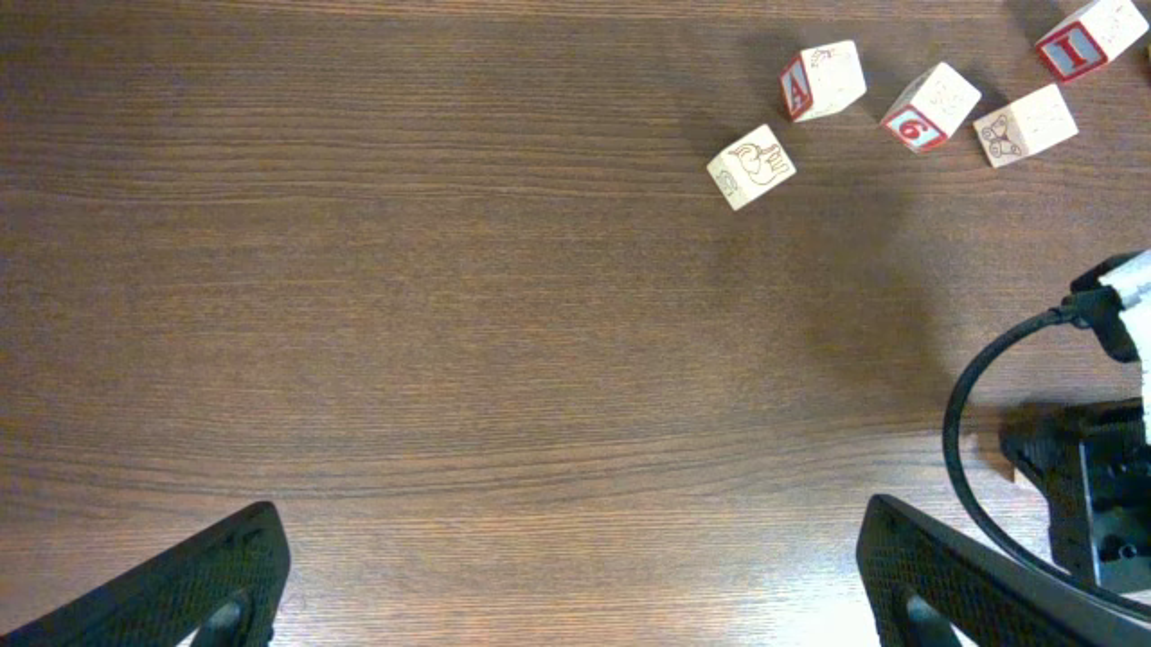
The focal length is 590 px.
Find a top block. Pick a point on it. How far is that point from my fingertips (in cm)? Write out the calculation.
Where the fingertips would meet: at (571, 531), depth: about 9.5 cm
Top block: at (820, 79), depth: about 30.9 cm
Ahead = object depth - fingertip depth = 30.9 - 9.5 = 21.4 cm
Right of the fingertips: about 13.1 cm
Down from the fingertips: about -16.4 cm
Total distance = sqrt(ahead^2 + right^2 + down^2) = sqrt(21.4^2 + 13.1^2 + (-16.4)^2) = 30.0 cm
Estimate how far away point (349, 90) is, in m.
0.325
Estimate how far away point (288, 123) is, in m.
0.323
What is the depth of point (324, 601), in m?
0.314
